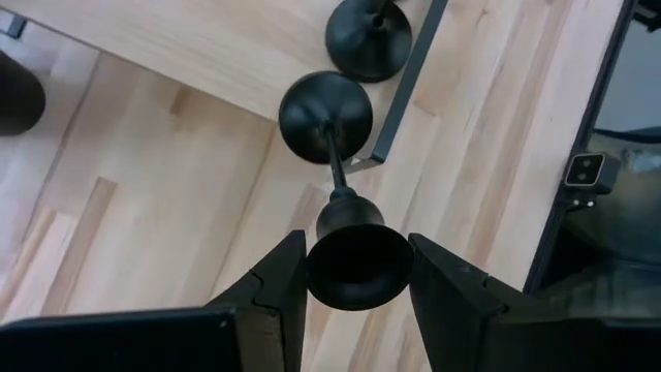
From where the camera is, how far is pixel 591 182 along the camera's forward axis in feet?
1.308

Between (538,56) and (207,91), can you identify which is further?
(538,56)

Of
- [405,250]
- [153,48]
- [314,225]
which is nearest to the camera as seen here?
[405,250]

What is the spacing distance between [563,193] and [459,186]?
14.6cm

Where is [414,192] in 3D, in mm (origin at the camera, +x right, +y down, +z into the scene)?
(102, 4, 419)

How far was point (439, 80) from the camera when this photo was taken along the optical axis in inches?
16.71

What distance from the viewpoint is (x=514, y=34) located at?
17.26 inches

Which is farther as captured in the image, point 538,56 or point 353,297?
point 538,56

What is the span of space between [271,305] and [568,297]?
0.830 m

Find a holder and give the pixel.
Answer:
(331, 156)

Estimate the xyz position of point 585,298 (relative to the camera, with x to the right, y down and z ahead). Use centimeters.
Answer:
(51.6, 22.2, 67.8)

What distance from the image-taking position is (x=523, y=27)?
440mm

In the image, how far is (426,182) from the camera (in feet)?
1.382

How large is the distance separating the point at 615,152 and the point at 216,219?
29.29 inches

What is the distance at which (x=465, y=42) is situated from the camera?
0.429 meters

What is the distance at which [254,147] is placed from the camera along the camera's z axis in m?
0.394

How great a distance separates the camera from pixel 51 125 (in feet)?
1.199

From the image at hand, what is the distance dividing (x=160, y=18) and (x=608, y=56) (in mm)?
553
